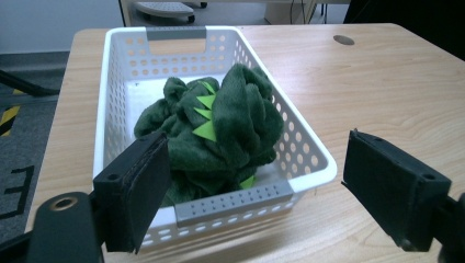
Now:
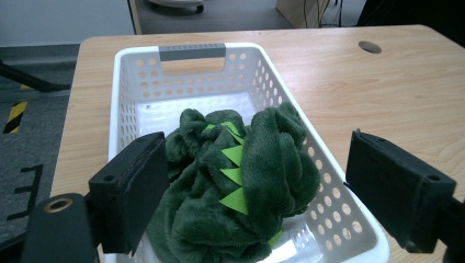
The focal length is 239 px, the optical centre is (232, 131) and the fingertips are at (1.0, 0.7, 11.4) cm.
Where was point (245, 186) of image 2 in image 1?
[214, 118]
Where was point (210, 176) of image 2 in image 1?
[186, 118]
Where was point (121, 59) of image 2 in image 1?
[111, 37]
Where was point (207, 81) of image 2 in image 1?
[191, 62]
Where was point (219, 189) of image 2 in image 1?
[193, 124]
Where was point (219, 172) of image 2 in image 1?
[193, 110]
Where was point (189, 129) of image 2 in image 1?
[171, 91]
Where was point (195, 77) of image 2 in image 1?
[180, 57]
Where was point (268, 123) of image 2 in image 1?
[235, 72]
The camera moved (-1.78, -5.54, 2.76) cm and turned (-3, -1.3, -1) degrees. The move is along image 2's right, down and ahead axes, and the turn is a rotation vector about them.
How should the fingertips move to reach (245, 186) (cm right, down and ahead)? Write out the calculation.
Match in image 1: (214, 118)
Lens distortion: small
Without the rotation = (214, 118) rotated by (3, 1.3, 1) degrees = (220, 105)
Disparity in y = 105 − 186 = -81 px
Pixels from centre = 105 − 131 = -26 px
Depth = (focal length × move down − pixels from centre × move ahead) / disparity = (239 × (-5.54) − (-26) × 2.76) / (-81) = (-1324.06 − (-71.76)) / (-81) = -1252.3 / (-81) = 15.5 cm
Right of the camera = (x − centre x) × depth / focal length = (245 − 232) × 15.5 / 239 = 0.8 cm
Down from the camera = (y − centre y) × depth / focal length = (186 − 131) × 15.5 / 239 = 3.6 cm
Offset = (right, down, depth) − fingertips = (0.8, 3.6, 15.5) − (1.0, 0.7, 11.4) = (-0.2, 2.9, 4.1) cm
If I closed now, would that point be between the fingertips? no
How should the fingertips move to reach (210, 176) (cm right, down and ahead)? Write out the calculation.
Match in image 1: (186, 118)
Lens distortion: small
Without the rotation = (186, 118) rotated by (3, 1.3, 1) degrees = (192, 105)
Disparity in y = 105 − 176 = -71 px
Pixels from centre = 105 − 131 = -26 px
Depth = (focal length × move down − pixels from centre × move ahead) / disparity = (239 × (-5.54) − (-26) × 2.76) / (-71) = (-1324.06 − (-71.76)) / (-71) = -1252.3 / (-71) = 17.6 cm
Right of the camera = (x − centre x) × depth / focal length = (210 − 232) × 17.6 / 239 = -1.6 cm
Down from the camera = (y − centre y) × depth / focal length = (176 − 131) × 17.6 / 239 = 3.3 cm
Offset = (right, down, depth) − fingertips = (-1.6, 3.3, 17.6) − (1.0, 0.7, 11.4) = (-2.6, 2.6, 6.2) cm
If I closed now, would that point be between the fingertips? no
